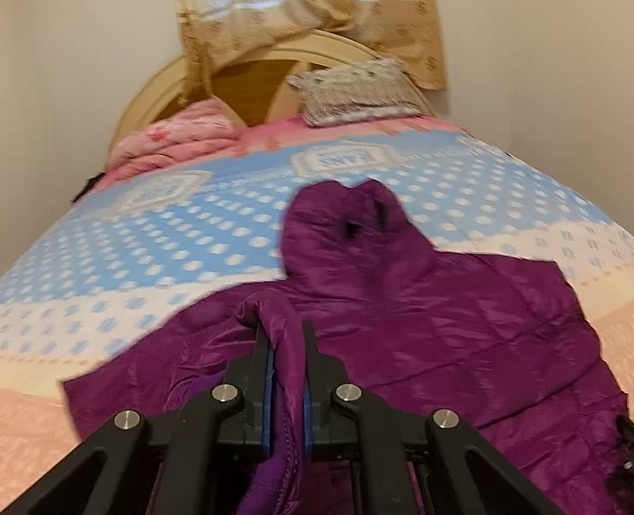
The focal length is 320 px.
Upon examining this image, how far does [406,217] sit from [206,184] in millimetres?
587

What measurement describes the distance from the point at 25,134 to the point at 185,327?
208.2 cm

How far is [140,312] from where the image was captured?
1.354 feet

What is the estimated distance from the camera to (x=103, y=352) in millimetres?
348

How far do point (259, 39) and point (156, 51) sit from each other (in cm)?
57.3

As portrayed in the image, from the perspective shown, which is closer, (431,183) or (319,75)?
(431,183)

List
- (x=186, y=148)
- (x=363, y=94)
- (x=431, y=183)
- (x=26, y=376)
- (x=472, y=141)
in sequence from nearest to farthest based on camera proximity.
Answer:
(x=26, y=376) < (x=431, y=183) < (x=472, y=141) < (x=186, y=148) < (x=363, y=94)

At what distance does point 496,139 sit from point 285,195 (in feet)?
5.607

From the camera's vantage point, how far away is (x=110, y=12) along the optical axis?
3.646 feet

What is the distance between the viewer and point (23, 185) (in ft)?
4.259

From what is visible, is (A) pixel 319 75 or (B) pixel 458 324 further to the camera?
(A) pixel 319 75

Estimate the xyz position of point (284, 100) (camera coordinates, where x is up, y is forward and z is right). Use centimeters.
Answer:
(80.5, 151.1, -15.0)

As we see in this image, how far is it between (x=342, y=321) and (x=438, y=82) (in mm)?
1691

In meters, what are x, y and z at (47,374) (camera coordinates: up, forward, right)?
(-0.171, 0.311, -0.370)

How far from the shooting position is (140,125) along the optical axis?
4.908 ft

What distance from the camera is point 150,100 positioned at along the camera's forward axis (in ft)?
4.687

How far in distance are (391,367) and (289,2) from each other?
162.9 cm

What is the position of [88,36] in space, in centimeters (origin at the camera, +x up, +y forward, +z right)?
(127.4, 116.0, -126.0)

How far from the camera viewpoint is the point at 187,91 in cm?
140.4

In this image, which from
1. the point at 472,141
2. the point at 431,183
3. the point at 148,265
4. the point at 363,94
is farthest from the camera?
the point at 363,94

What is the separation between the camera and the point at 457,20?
1336mm

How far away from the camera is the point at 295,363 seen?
0.304 feet

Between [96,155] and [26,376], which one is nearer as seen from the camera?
[26,376]
